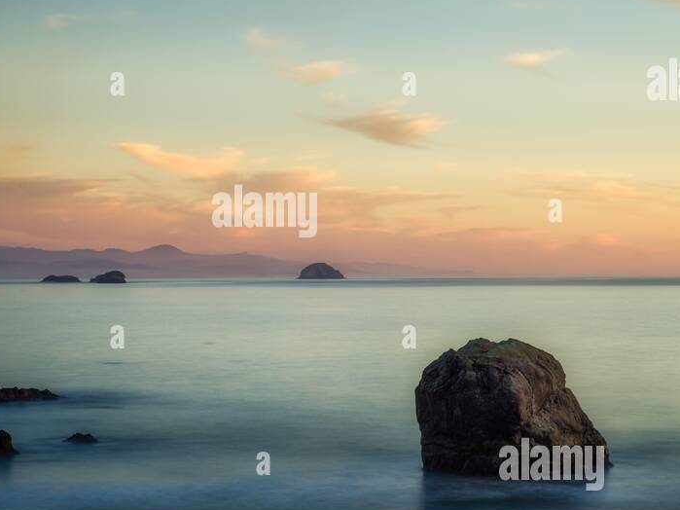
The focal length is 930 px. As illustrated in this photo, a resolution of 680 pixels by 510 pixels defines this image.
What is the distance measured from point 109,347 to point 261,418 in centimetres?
3155

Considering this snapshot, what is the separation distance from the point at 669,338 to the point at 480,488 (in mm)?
55546

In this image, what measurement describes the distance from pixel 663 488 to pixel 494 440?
3991mm

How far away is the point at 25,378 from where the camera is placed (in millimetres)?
43376

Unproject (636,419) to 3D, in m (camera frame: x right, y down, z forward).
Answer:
(9.54, 5.33, 30.92)

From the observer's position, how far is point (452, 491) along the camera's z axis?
18721 mm

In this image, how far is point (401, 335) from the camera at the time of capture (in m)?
75.6

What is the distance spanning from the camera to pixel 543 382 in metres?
19.7

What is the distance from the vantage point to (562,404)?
20.3 meters

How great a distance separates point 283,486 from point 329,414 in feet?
38.5

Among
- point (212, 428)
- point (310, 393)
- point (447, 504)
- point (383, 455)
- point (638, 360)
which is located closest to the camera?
point (447, 504)

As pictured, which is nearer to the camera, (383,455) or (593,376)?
(383,455)

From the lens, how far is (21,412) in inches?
1213

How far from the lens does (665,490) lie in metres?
20.1

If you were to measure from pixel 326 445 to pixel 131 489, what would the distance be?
7463 millimetres

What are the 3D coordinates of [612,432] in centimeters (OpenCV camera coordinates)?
(796, 522, 2805)

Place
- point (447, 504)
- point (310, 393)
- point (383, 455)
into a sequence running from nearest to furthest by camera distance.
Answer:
point (447, 504)
point (383, 455)
point (310, 393)

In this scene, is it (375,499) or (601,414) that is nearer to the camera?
(375,499)

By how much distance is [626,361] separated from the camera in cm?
5132

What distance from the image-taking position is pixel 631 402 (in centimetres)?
3507

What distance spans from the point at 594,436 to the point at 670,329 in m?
63.7

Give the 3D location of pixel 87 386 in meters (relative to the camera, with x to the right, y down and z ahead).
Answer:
(-10.97, 5.72, 39.54)

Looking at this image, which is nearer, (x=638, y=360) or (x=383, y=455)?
(x=383, y=455)
